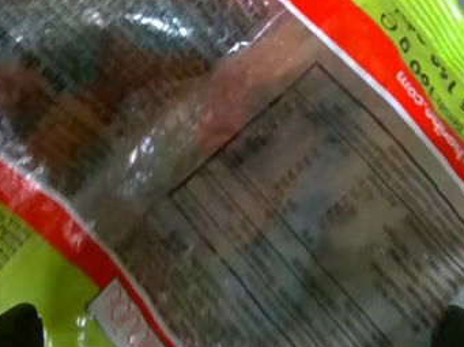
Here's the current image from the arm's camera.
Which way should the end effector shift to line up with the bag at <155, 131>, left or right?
left
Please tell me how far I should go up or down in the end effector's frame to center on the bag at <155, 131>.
up by 3.8 cm
